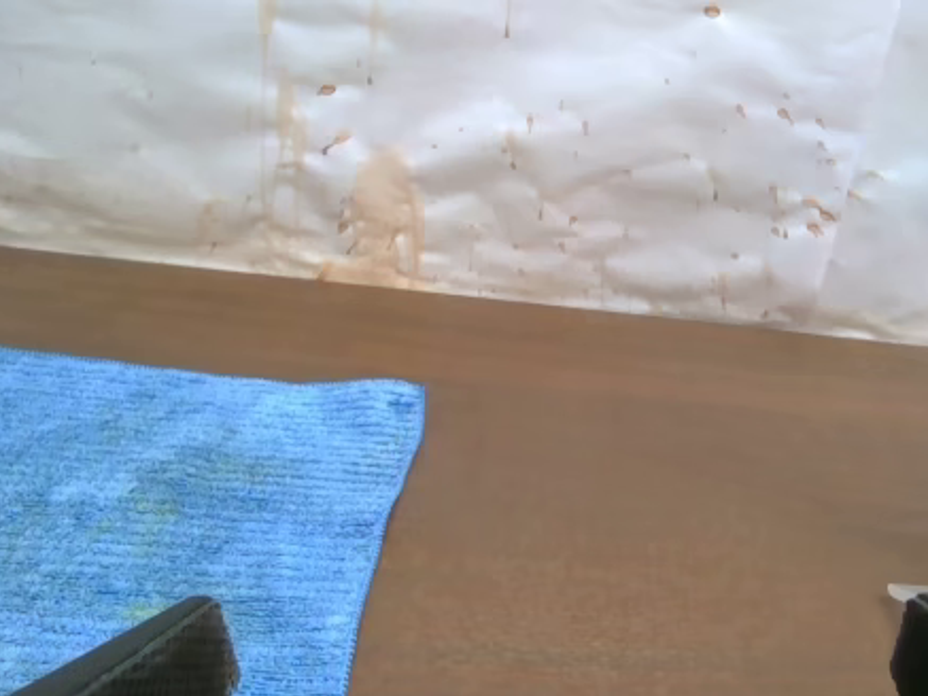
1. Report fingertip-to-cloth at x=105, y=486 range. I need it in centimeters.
33.7
